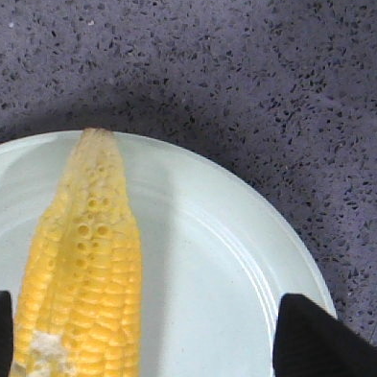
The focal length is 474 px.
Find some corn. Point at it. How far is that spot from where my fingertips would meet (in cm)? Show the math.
Where the fingertips would meet: pixel (149, 324), depth ≈ 12.0 cm
Corn: pixel (86, 282), depth ≈ 14.6 cm
Forward = object depth - fingertip depth = 14.6 - 12.0 = 2.6 cm
Right of the fingertips ≈ -1.9 cm
Down from the fingertips ≈ -0.7 cm
Distance = sqrt(forward^2 + right^2 + down^2) = sqrt(2.6^2 + (-1.9)^2 + (-0.7)^2) = 3.3 cm
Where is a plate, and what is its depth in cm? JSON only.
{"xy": [225, 282], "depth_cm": 19.0}
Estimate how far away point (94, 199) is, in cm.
15.0
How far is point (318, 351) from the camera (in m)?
0.096
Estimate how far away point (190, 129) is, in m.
0.193
